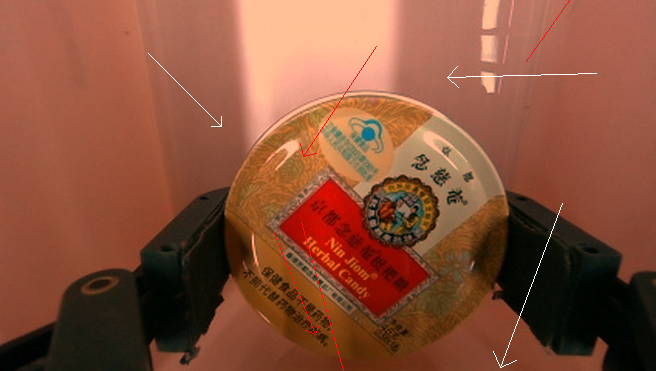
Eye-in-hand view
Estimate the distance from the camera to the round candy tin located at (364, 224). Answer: 6.9 cm.
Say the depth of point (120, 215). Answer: 14.5 cm.
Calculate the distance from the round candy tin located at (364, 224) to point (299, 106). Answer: 7.3 cm.
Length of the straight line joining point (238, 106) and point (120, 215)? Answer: 7.3 cm.
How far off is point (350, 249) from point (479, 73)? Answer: 9.2 cm.
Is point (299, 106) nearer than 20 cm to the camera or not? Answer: Yes.
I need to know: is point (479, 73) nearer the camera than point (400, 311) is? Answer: No.
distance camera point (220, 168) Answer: 13.7 cm.
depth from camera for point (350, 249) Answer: 7.1 cm.
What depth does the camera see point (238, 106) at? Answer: 12.8 cm.
